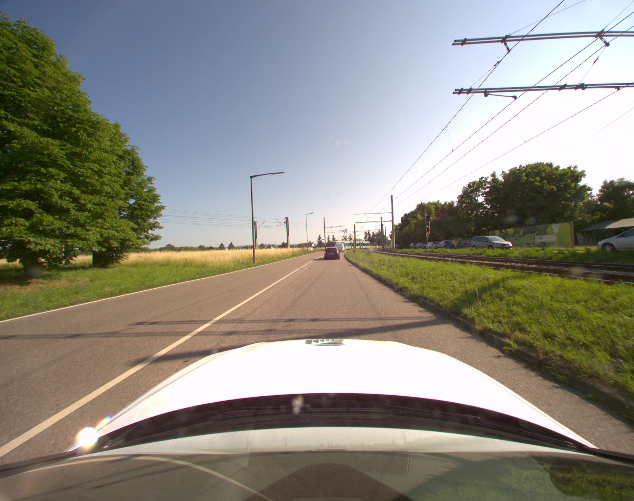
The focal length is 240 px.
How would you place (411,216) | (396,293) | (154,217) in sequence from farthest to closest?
(411,216) > (154,217) > (396,293)

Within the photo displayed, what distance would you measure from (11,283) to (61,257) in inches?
65.0

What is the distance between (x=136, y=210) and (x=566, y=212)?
208ft

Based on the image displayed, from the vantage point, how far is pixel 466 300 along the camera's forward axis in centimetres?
510

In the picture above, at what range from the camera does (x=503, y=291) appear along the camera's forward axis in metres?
4.78

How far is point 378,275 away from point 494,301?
6534 mm

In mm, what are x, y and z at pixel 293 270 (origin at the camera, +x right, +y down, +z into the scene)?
(-1839, 1400, 15435)

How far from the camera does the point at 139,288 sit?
954 centimetres

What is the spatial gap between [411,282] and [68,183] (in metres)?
14.2

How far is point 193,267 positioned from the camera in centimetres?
1674

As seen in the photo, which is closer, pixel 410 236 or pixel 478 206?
pixel 478 206

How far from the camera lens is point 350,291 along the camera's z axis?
785 cm

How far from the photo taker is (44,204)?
10205mm

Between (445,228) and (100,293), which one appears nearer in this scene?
(100,293)

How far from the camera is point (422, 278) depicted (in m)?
7.68

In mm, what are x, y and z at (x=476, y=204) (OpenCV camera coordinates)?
(29925, -8478, 45772)

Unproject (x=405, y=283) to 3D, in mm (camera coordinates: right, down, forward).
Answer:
(2795, 1115, 7842)

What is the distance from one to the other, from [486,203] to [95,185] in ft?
192

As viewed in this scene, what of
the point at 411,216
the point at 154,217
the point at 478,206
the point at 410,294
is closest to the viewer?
the point at 410,294

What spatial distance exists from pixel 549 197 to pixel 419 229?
2161cm

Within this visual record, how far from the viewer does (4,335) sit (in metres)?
4.50

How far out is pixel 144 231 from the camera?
1798 cm

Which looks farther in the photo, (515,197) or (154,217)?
(515,197)
